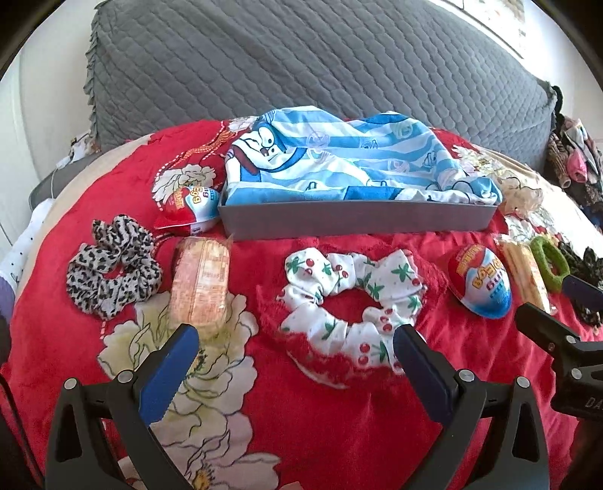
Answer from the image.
Q1. Distance of the spot at (363, 432) from the lens? Tell me briefly.
A1. Around 9.7 cm.

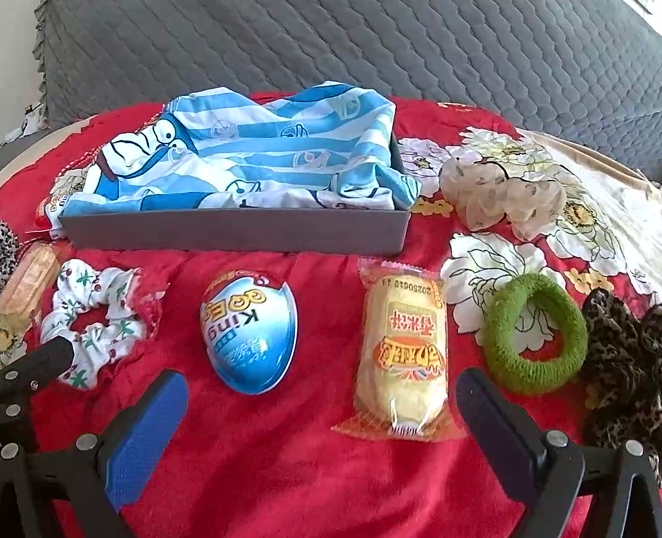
Q2. Distance of the spot at (421, 459) from the lens? Tell me briefly.
A2. Around 12.6 cm.

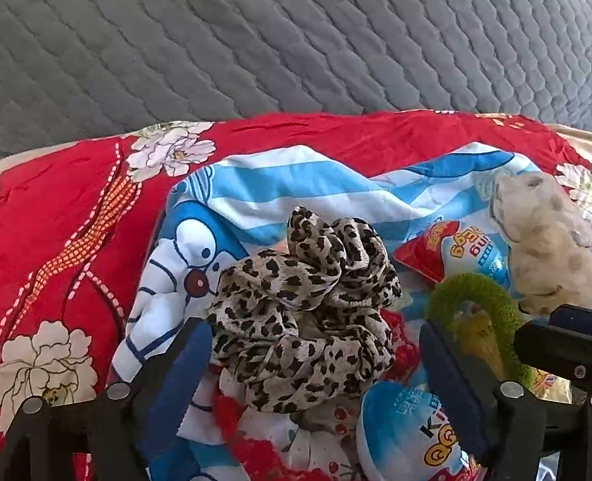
Q3. Distance of the spot at (506, 300) from the lens? Tell me briefly.
A3. Around 13.7 cm.

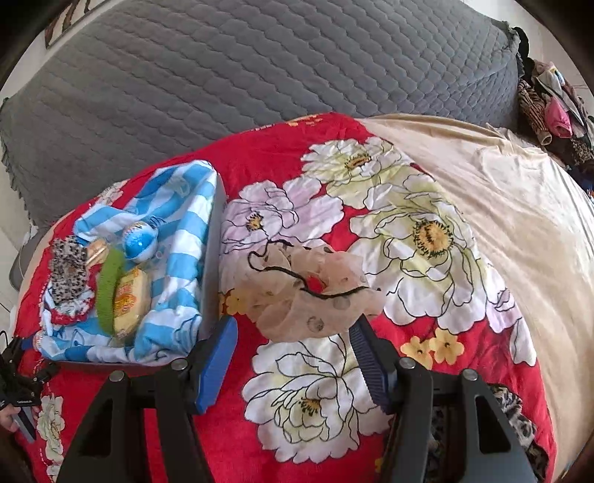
Q4. Distance of the spot at (202, 236) from the lens? Tell me briefly.
A4. Around 20.0 cm.

